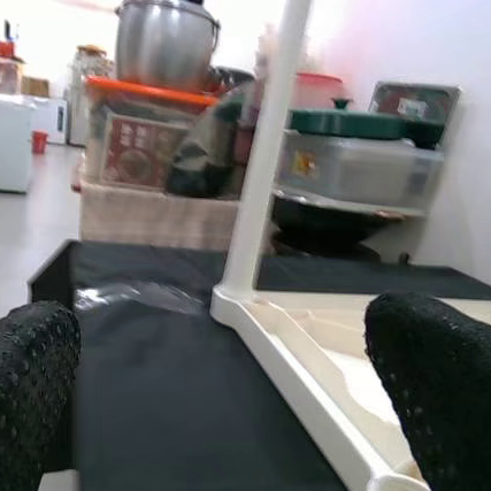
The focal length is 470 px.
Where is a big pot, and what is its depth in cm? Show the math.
Location: (165, 47)
Endpoints: (116, 41), (215, 47)
Apparent size = sqrt((215 - 116)^2 + (47 - 41)^2) = 99 px
Physical size: about 24.3 cm
Depth = focal length * physical size / apparent size = 470 * 24.3 / 99 = 115.4 cm
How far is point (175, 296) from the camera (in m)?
0.57
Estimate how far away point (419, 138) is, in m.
0.96
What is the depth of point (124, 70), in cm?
112.7
